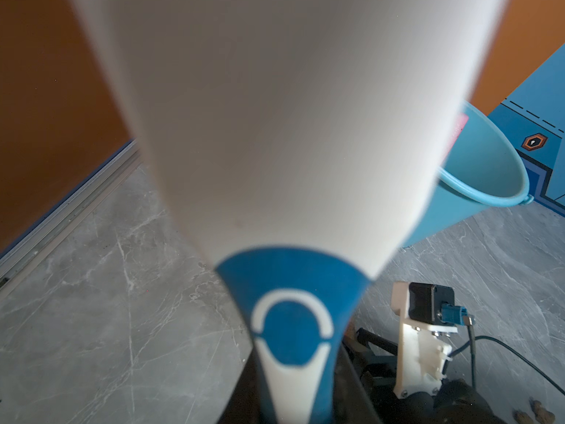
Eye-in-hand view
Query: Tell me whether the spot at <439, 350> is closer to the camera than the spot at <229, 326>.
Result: Yes.
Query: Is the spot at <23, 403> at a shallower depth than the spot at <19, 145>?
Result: Yes.
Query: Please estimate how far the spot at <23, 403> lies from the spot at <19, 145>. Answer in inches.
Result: Around 8.8 inches.
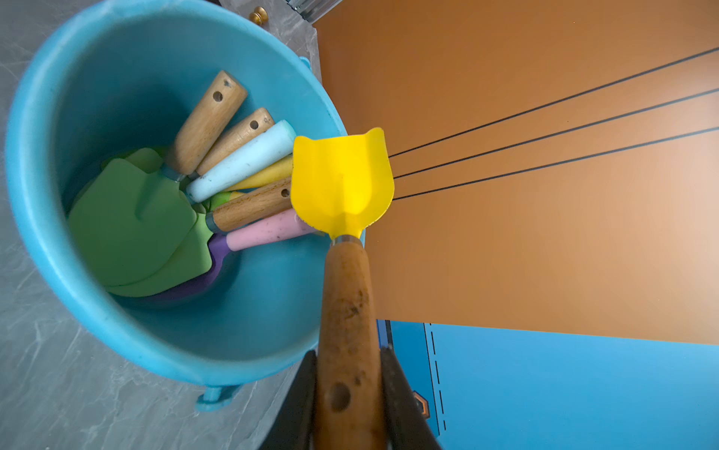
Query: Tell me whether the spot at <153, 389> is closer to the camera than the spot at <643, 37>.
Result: Yes.
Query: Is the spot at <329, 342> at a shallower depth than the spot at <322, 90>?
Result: Yes.
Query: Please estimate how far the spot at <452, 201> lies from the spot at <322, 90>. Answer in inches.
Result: Around 10.6 inches.
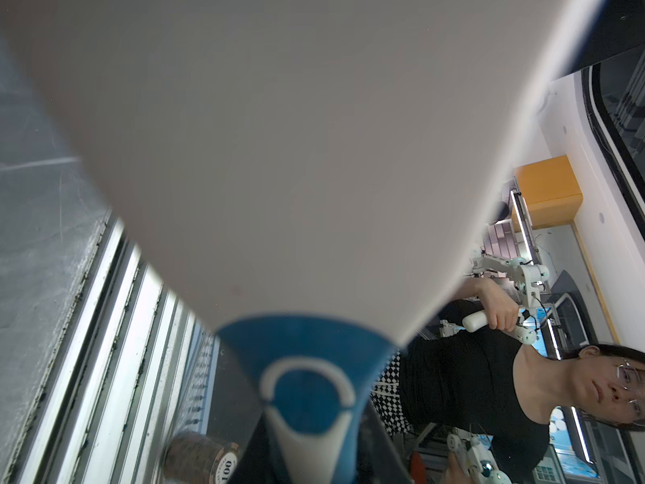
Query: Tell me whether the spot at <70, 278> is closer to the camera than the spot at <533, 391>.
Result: Yes.
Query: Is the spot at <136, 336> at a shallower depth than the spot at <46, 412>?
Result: No.
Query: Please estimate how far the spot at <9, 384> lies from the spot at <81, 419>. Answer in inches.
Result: Around 2.3 inches.
